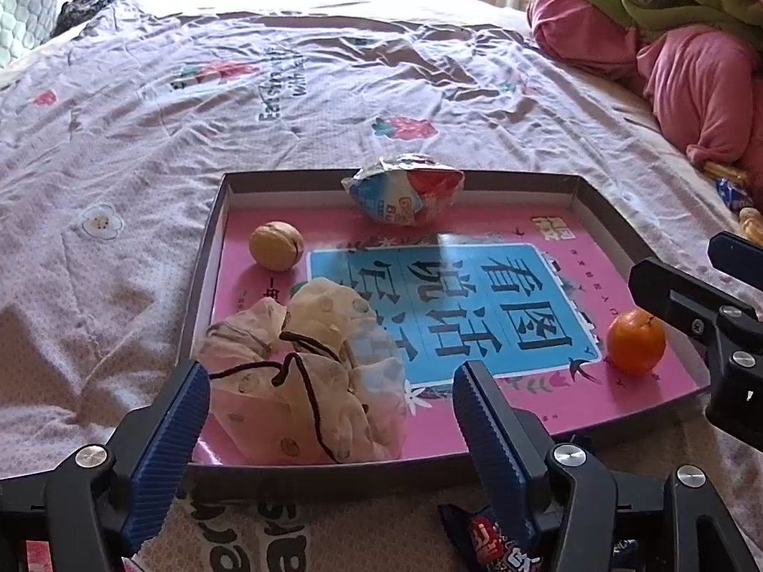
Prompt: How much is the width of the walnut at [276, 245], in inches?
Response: The walnut at [276, 245]: about 1.3 in.

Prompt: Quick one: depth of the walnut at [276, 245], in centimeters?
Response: That's 26.2 cm.

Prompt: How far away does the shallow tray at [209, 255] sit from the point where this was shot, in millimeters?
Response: Looks like 259 mm.

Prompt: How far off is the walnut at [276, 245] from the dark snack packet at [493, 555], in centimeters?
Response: Around 20.0 cm.

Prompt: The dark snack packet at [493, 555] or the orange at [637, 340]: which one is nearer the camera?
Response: Pretty sure it's the dark snack packet.

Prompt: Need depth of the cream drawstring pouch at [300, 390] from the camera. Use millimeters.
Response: Roughly 162 mm from the viewpoint.

